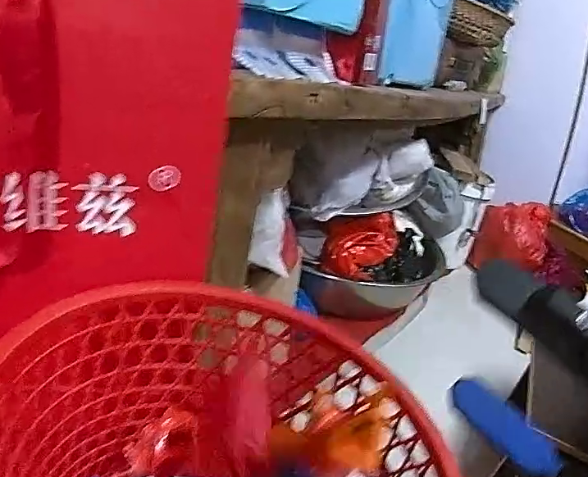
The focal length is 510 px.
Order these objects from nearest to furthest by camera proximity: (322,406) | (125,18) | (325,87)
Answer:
1. (125,18)
2. (322,406)
3. (325,87)

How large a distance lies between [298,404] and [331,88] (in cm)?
43.8

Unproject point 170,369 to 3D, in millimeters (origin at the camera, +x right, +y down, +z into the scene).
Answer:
(-77, 81, 300)

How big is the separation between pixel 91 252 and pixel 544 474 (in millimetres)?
270

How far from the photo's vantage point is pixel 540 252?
177.6 cm

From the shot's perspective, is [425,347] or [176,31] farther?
[425,347]

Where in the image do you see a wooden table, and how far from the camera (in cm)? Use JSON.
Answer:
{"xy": [356, 99], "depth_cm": 69.1}

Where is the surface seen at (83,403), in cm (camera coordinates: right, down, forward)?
(-12.2, 9.3, 26.2)

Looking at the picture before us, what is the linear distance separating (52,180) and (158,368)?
132mm

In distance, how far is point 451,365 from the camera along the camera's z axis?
4.422ft

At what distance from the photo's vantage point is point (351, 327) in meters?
1.32

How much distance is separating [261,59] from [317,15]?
4.07 inches

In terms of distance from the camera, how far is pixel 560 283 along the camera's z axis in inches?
63.32

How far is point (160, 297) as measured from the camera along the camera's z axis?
0.28 m

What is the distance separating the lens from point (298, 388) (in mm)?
301

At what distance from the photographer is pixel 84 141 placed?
0.855 ft

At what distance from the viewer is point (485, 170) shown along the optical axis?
7.035 feet

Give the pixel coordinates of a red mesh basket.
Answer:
(192, 312)

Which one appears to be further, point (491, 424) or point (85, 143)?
point (85, 143)
